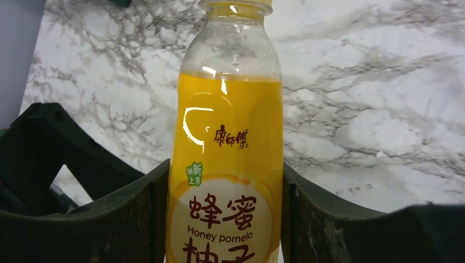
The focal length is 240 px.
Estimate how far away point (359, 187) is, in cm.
26.4
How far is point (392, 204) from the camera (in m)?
0.251
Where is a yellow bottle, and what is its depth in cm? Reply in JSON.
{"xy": [223, 217], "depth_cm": 9.7}
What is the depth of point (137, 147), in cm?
40.7
